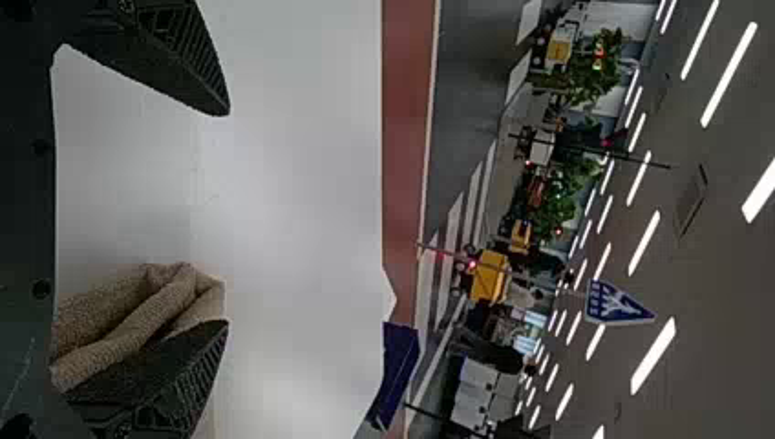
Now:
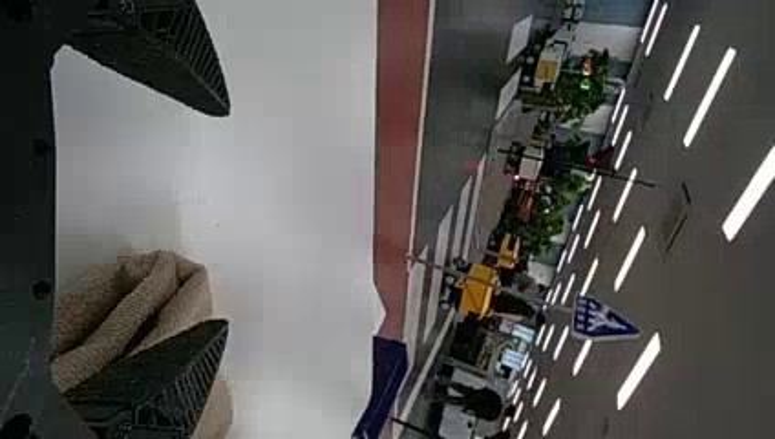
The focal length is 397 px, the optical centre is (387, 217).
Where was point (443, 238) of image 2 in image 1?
[453, 225]
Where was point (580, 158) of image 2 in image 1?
[592, 141]
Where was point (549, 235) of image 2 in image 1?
[560, 220]
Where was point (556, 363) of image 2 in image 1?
[569, 348]
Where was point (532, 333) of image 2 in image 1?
[544, 319]
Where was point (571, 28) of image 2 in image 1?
[583, 7]
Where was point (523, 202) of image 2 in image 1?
[534, 187]
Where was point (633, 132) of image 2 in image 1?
[647, 113]
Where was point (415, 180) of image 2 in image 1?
[425, 165]
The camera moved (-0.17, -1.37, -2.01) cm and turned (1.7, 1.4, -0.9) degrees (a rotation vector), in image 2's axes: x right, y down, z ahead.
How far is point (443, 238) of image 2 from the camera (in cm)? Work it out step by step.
Match in image 1: (453, 225)
Lens distortion: small
With the camera's turn undone = (453, 225) rotated by (-1.7, -1.4, 0.9) degrees = (443, 238)
Shift in x = 443 - 443 = 0 px, too small to triangulate
Depth ≈ 482.7 cm
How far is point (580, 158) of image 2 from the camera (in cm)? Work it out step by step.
Match in image 1: (592, 141)
Lens distortion: small
With the camera's turn undone = (592, 141) rotated by (-1.7, -1.4, 0.9) degrees = (580, 157)
Shift in y = 157 - 158 = -1 px, too small to triangulate
Depth ≈ 658.1 cm
